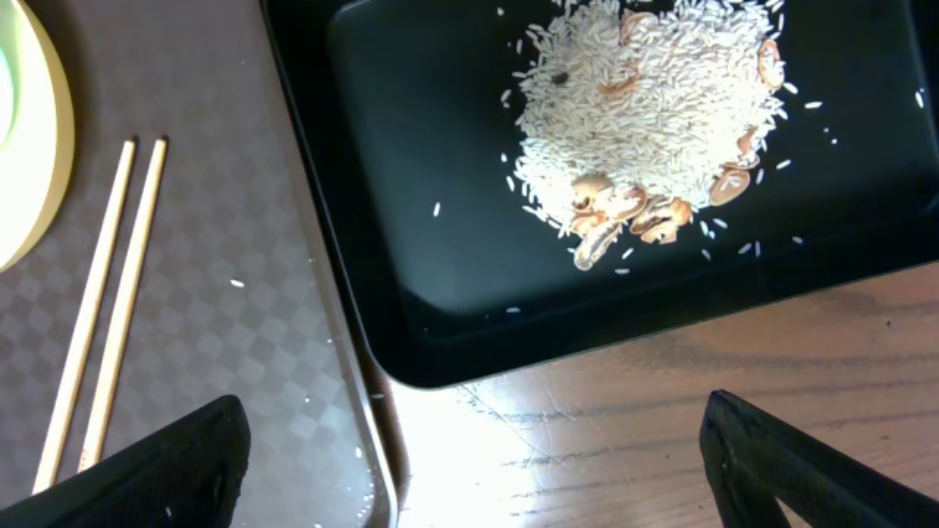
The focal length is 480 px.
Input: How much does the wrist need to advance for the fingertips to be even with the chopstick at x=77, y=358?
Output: 13.4 cm
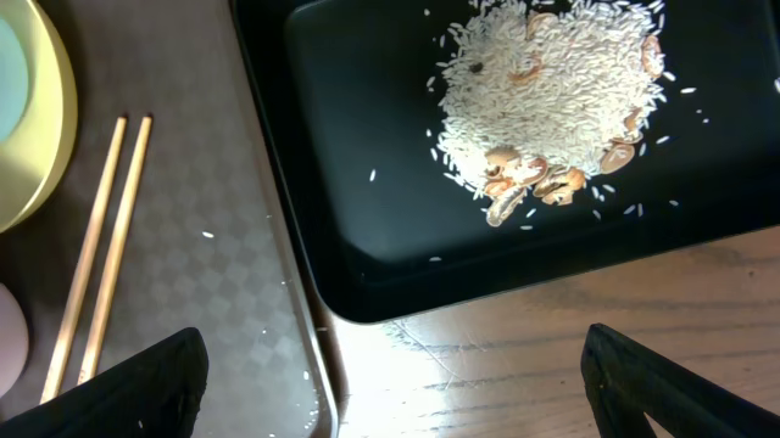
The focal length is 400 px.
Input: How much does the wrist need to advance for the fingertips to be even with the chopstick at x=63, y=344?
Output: 12.7 cm
